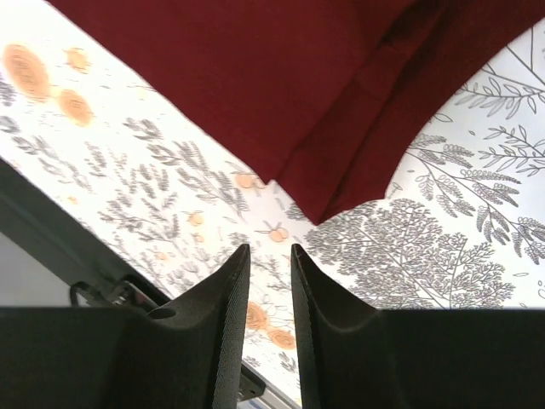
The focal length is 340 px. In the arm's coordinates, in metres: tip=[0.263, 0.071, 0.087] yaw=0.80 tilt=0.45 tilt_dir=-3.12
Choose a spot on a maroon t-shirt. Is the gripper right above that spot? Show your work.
Maroon t-shirt: pixel (281, 85)
Going straight down, the gripper lands at: (307, 184)
Error right in the image ≈ -0.018 m
Error up in the image ≈ 0.055 m
Image right, in the arm's axes = (cos(yaw), sin(yaw)) = (cos(0.80), sin(0.80)) = (0.697, 0.717)
Image up, in the arm's axes = (-sin(yaw), cos(yaw)) = (-0.717, 0.697)
Move = error right × image right + error up × image up = -0.018 × (0.697, 0.717) + 0.055 × (-0.717, 0.697) = (-0.052, 0.025) m
Target = tip + move = (0.263, 0.071) + (-0.052, 0.025) = (0.211, 0.096) m
Length of the move = √((-0.052)² + 0.025²) = 0.058 m
Lined up (within 0.02 m)? 0.058 ≥ 0.02, so no
